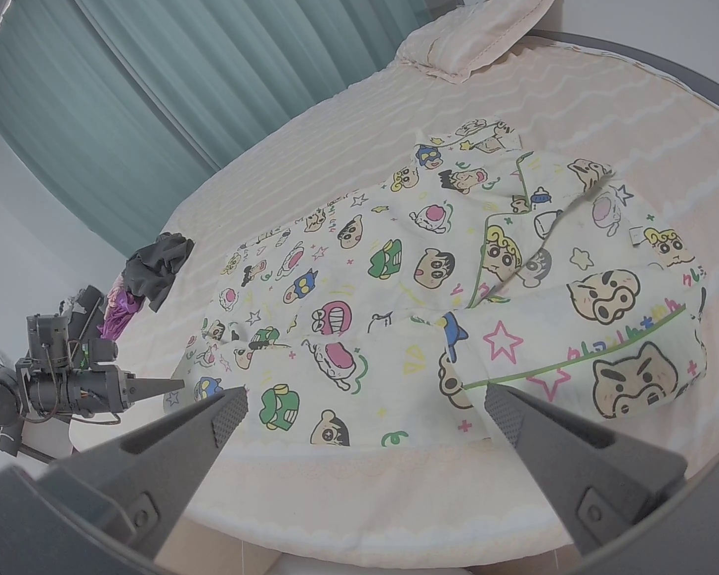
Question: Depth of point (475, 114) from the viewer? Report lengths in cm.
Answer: roughly 35.7 cm

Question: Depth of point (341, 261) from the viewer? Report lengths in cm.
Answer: roughly 31.5 cm

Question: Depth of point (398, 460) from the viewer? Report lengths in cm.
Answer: roughly 16.7 cm

